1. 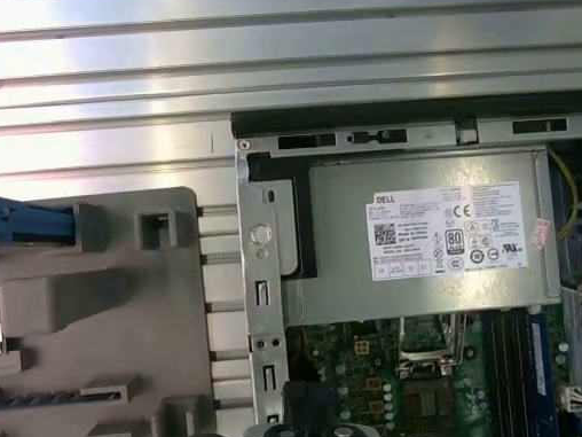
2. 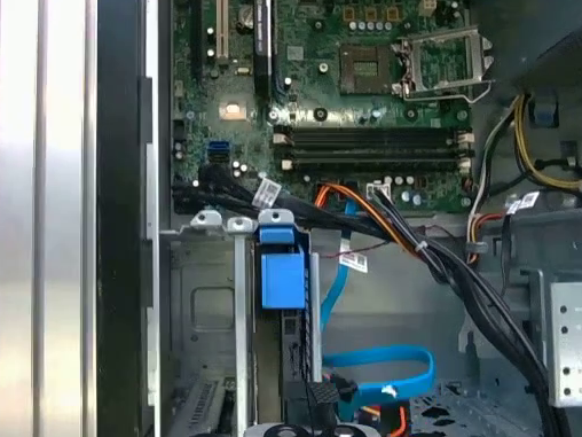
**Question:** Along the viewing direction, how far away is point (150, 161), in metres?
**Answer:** Roughly 0.211 m.

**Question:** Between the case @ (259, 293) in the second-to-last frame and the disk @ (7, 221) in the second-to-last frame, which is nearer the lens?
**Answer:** The case.

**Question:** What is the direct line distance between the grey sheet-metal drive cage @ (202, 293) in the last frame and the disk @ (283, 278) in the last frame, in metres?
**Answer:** Roughly 0.167 m.

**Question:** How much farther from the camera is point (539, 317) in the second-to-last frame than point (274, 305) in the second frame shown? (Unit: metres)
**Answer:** 0.124 m.

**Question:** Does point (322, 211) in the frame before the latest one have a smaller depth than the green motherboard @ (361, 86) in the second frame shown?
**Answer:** Yes.

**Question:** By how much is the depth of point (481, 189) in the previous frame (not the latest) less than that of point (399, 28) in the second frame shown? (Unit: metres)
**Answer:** 0.158 m.

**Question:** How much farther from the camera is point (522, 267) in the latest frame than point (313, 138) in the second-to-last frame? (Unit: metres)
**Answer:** 0.097 m.

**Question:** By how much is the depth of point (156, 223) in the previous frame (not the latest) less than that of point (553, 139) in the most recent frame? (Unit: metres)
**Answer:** 0.054 m.

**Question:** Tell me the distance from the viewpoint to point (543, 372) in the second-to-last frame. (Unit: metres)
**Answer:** Roughly 0.340 m.

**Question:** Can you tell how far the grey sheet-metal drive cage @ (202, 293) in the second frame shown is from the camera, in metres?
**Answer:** Roughly 0.370 m.

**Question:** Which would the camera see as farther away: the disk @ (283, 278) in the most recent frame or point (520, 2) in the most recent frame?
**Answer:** Point (520, 2) in the most recent frame.

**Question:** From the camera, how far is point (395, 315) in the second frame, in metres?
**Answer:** Roughly 0.384 m.

